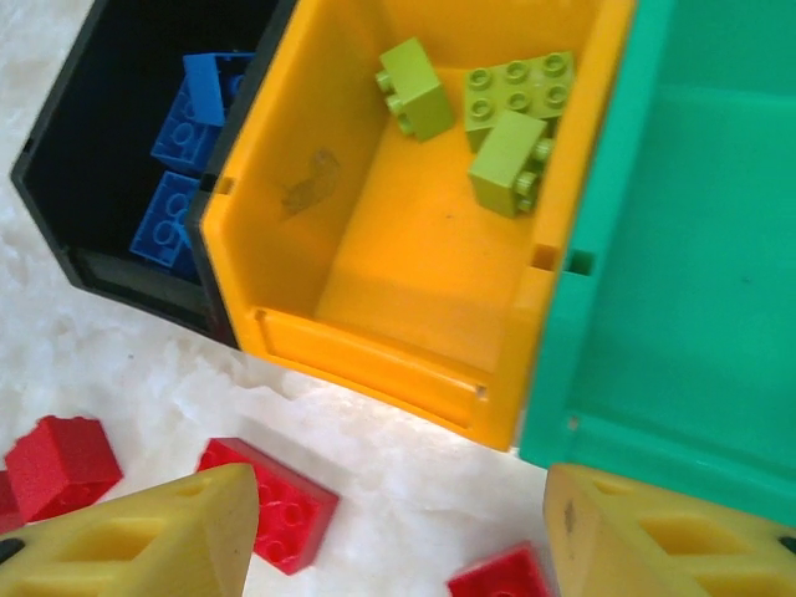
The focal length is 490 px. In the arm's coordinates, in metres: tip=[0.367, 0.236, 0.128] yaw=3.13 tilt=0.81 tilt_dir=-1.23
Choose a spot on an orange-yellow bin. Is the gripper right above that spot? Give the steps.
Orange-yellow bin: at (374, 350)
Going straight down, the gripper lands at: (495, 469)
Gap right in the image ≈ -0.033 m
Gap up in the image ≈ 0.043 m
Image right, in the arm's axes = (cos(yaw), sin(yaw)) = (cos(3.13), sin(3.13)) = (-1.000, 0.012)
Image up, in the arm's axes = (-sin(yaw), cos(yaw)) = (-0.012, -1.000)
Move = gap right · image right + gap up · image up = -0.033 · (-1.000, 0.012) + 0.043 · (-0.012, -1.000) = (0.032, -0.043) m
Goal = tip + move = (0.367, 0.236) + (0.032, -0.043) = (0.399, 0.193) m
Length of the move = √(0.032² + (-0.043)²) = 0.054 m
Lined up (within 0.02 m)? 0.054 ≥ 0.02, so no
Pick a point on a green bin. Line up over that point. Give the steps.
Green bin: at (672, 249)
Going straight down, the gripper lands at: (495, 469)
Gap right in the image ≈ 0.077 m
Gap up in the image ≈ 0.084 m
Image right, in the arm's axes = (cos(yaw), sin(yaw)) = (cos(3.13), sin(3.13)) = (-1.000, 0.012)
Image up, in the arm's axes = (-sin(yaw), cos(yaw)) = (-0.012, -1.000)
Move = gap right · image right + gap up · image up = 0.077 · (-1.000, 0.012) + 0.084 · (-0.012, -1.000) = (-0.078, -0.083) m
Goal = tip + move = (0.367, 0.236) + (-0.078, -0.083) = (0.289, 0.153) m
Length of the move = √((-0.078)² + (-0.083)²) = 0.114 m
Lined up to begin with (within 0.02 m)? 0.114 ≥ 0.02, so no
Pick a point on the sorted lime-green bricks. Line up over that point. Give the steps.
Sorted lime-green bricks: at (510, 124)
Going straight down, the gripper lands at: (495, 469)
Gap right in the image ≈ 0.020 m
Gap up in the image ≈ 0.132 m
Image right, in the arm's axes = (cos(yaw), sin(yaw)) = (cos(3.13), sin(3.13)) = (-1.000, 0.012)
Image up, in the arm's axes = (-sin(yaw), cos(yaw)) = (-0.012, -1.000)
Move = gap right · image right + gap up · image up = 0.020 · (-1.000, 0.012) + 0.132 · (-0.012, -1.000) = (-0.022, -0.132) m
Goal = tip + move = (0.367, 0.236) + (-0.022, -0.132) = (0.345, 0.104) m
Length of the move = √((-0.022)² + (-0.132)²) = 0.134 m
Lined up to begin with (within 0.02 m)? 0.134 ≥ 0.02, so no
